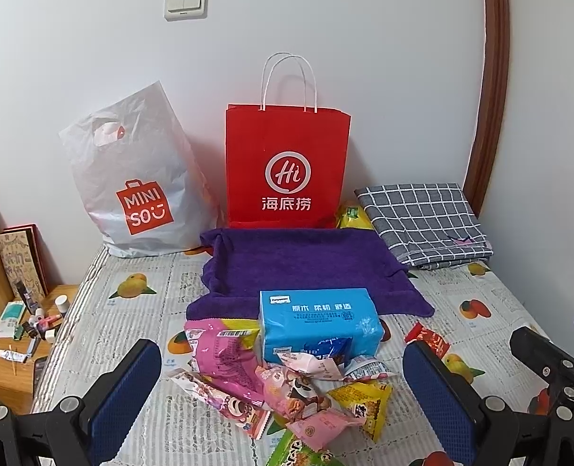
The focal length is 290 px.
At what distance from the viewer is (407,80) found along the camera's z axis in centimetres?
60.0

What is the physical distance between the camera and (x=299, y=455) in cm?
21.2

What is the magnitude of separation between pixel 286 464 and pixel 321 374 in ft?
0.374

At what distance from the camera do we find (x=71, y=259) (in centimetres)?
65.5

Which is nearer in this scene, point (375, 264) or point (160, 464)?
point (160, 464)

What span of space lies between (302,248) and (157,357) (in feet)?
1.628

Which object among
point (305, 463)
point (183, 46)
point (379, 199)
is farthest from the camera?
point (379, 199)

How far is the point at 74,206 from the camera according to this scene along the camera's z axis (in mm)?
594

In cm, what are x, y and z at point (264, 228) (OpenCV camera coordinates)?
(-4.5, -0.9, 58.0)

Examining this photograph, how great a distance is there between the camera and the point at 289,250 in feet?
1.880

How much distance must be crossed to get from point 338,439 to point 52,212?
80.9cm

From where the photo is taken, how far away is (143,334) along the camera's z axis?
36.4 cm

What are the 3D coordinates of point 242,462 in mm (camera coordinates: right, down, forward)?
(-45, 233, 226)

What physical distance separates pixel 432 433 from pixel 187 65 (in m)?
0.750

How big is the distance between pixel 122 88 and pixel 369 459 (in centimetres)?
76.5

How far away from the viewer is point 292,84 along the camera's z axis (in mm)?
573

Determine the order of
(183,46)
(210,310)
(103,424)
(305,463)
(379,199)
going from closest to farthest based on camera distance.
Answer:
(103,424) → (305,463) → (210,310) → (183,46) → (379,199)

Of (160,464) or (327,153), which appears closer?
(160,464)

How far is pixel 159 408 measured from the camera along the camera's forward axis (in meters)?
0.269

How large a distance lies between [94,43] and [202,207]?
18.63 inches

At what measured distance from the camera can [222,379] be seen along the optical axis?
0.953 ft

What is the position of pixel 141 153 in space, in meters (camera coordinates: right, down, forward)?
(-0.230, -0.132, 0.411)

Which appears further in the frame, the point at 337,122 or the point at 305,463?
the point at 337,122
